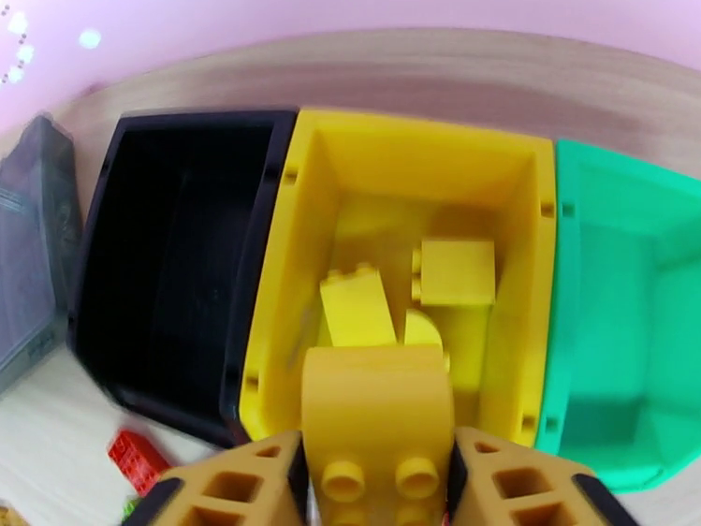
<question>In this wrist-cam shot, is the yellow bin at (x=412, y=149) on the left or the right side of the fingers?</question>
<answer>right</answer>
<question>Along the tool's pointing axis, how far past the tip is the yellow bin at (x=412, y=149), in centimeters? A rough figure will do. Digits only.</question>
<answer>12</answer>
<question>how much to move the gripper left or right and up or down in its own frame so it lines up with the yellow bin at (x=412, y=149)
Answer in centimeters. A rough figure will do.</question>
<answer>2 to the right and 4 up</answer>
